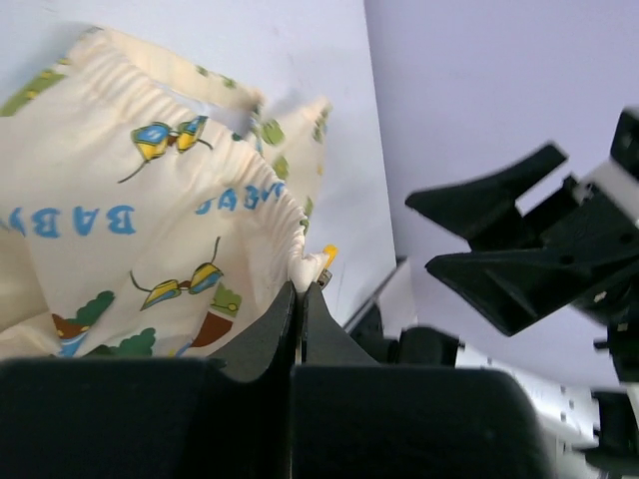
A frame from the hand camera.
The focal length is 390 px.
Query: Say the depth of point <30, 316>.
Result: That's 214 millimetres.
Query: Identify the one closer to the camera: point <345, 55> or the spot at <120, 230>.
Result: Pretty sure it's the spot at <120, 230>.
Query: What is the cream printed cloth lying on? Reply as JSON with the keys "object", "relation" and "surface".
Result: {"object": "cream printed cloth", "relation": "on", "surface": "white tabletop"}
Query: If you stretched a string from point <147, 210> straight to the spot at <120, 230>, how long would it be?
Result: The distance is about 18 millimetres.
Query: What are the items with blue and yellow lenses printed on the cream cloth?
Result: sunglasses
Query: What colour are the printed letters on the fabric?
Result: The printed letters are blue.
